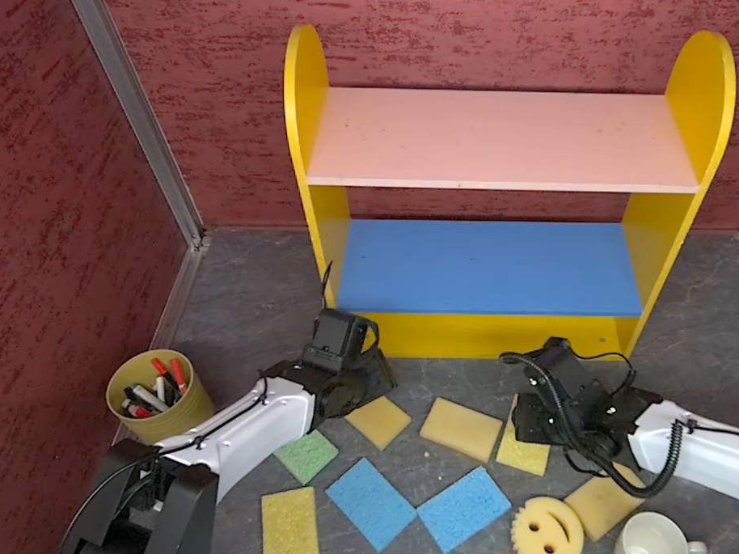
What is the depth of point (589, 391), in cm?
68.8
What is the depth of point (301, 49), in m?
0.675
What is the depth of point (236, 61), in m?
0.974
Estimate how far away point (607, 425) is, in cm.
62.6
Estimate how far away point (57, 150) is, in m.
0.843
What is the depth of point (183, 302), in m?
1.152
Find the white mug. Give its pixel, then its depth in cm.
(652, 550), 82.8 cm
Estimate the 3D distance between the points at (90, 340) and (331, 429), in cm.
40.3
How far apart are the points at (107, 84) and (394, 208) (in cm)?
54.8
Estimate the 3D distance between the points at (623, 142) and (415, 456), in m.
0.559
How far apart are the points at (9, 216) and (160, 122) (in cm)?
39.1
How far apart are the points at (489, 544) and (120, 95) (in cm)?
94.3
